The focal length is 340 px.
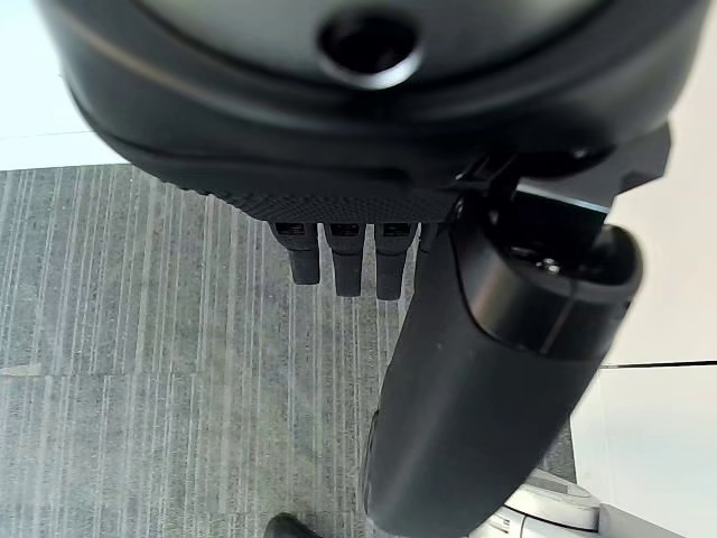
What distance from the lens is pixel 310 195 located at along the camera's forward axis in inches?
2.61

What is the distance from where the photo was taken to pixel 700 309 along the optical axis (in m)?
0.32

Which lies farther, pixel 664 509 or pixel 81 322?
pixel 81 322

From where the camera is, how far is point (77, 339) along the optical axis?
57.2 cm

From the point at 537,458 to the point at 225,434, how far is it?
0.59m

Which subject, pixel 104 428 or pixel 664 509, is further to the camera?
pixel 104 428

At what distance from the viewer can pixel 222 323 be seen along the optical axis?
0.57 metres

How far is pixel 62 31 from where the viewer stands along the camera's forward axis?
0.131 feet

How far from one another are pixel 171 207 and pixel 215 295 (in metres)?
0.18

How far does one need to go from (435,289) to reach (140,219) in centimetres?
70.2

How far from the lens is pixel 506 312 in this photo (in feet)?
0.18

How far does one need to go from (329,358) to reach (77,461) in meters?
0.44

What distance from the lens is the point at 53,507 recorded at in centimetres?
53.4

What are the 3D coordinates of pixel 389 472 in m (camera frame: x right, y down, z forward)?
(0.003, 0.047, 0.085)

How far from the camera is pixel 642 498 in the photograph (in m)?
0.39

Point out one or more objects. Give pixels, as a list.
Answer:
- floor (147,337)

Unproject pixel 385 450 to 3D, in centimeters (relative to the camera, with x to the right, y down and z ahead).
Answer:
(0.3, 4.2, 8.5)

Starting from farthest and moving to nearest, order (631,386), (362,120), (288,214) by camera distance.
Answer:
(631,386) > (288,214) > (362,120)
